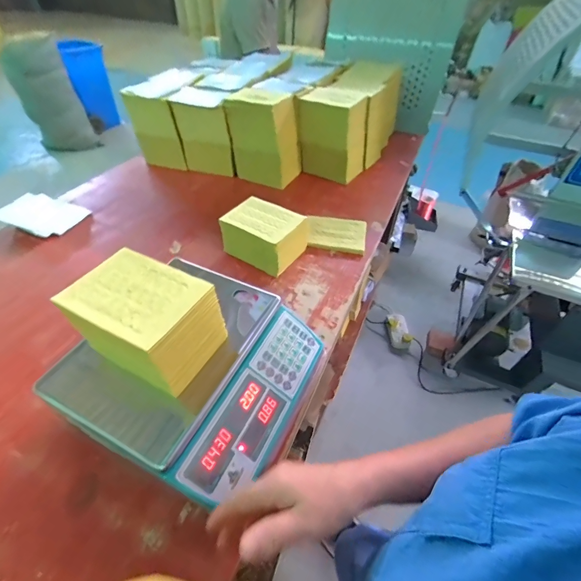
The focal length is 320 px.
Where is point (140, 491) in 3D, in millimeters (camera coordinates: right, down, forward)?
(-202, 270, 434)

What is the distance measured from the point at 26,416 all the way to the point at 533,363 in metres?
1.51

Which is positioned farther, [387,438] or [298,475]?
[387,438]

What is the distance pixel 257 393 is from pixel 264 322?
11.1cm

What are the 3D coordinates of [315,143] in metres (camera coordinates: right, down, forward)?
(0.075, -0.445, 0.979)

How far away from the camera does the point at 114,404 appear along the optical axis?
0.43 metres

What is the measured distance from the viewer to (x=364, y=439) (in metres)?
1.38

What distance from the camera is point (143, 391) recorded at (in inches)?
17.00

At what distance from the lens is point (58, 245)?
0.78 meters

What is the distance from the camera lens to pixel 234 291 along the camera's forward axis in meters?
0.55

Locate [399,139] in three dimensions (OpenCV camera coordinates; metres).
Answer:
(0.402, -0.556, 1.188)

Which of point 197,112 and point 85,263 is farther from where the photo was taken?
point 197,112

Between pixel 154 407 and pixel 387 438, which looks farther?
pixel 387 438

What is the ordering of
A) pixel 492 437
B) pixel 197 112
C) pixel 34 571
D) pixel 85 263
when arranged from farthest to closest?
pixel 197 112 → pixel 85 263 → pixel 34 571 → pixel 492 437

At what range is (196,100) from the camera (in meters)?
0.96

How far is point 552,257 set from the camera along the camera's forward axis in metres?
1.29

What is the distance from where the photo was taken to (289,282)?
0.71m

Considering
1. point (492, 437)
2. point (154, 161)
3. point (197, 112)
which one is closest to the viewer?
point (492, 437)

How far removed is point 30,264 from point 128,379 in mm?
484

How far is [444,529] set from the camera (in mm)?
234

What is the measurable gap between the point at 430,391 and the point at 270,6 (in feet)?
5.97

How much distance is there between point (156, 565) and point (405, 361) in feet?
4.51

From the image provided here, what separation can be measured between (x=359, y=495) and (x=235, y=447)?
186 millimetres
